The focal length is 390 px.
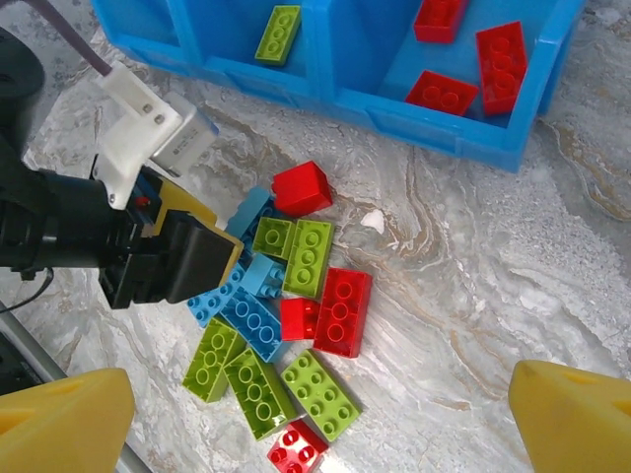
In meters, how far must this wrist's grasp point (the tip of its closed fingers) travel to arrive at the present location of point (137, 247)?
0.174

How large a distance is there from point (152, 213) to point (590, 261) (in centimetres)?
29.0

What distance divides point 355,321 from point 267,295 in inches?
3.03

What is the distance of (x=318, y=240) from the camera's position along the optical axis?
324 millimetres

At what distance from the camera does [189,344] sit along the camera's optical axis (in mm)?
362

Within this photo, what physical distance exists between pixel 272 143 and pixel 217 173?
2.69 inches

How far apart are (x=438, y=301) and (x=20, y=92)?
0.270 meters

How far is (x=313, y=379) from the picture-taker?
29.7 cm

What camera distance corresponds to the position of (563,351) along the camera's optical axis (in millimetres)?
249

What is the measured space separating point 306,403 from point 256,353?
5.5 centimetres

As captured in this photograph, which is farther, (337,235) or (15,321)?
(15,321)

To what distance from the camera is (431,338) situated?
28.2 cm

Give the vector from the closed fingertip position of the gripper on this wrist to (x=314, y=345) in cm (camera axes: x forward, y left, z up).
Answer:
(19.7, 0.3, -4.7)

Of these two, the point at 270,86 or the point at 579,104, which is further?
the point at 270,86

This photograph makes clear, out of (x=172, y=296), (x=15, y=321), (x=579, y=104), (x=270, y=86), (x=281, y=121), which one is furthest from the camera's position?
(x=15, y=321)

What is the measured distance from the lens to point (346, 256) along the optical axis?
0.324 meters

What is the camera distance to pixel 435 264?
0.294 m

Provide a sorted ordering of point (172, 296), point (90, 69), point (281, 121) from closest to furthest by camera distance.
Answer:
point (172, 296) → point (281, 121) → point (90, 69)

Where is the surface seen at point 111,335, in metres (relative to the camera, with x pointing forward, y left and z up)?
(0.402, 0.216, -0.104)

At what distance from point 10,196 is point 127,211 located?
5.6 centimetres

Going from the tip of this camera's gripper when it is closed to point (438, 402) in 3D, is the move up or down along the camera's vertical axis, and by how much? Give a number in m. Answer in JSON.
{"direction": "down", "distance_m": 0.081}

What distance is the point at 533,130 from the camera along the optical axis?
0.952 feet

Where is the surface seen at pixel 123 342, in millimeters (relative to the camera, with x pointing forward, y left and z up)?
(394, 199, -109)

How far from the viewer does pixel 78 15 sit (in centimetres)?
59.4

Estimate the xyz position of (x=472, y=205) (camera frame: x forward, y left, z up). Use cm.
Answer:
(29.4, -11.9, 2.4)

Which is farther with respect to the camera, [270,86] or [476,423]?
[270,86]

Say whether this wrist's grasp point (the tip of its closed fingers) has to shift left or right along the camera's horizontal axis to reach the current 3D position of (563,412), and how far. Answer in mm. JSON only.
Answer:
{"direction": "right", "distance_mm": 47}
